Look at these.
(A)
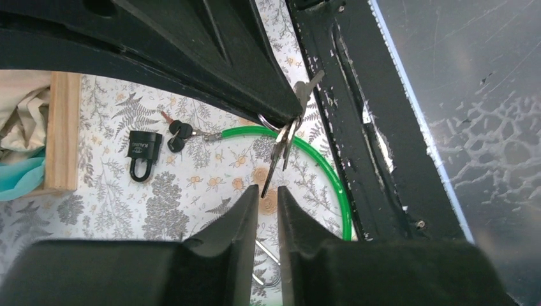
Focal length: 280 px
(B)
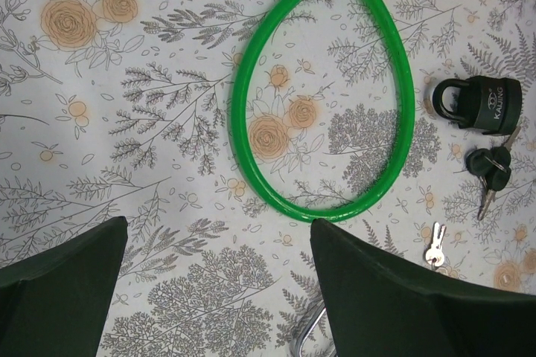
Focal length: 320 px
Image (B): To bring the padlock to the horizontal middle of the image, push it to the left.
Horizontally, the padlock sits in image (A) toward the left.
